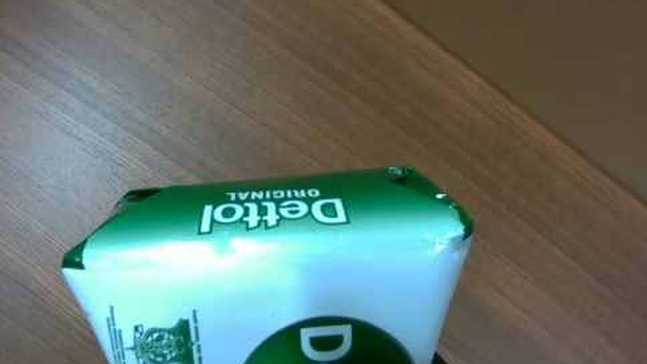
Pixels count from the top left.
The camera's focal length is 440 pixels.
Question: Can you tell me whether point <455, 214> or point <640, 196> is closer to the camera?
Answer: point <455, 214>

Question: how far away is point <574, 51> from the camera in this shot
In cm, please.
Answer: 35.6

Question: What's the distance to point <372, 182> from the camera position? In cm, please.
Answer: 7.2

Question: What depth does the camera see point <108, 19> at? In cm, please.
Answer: 35.7

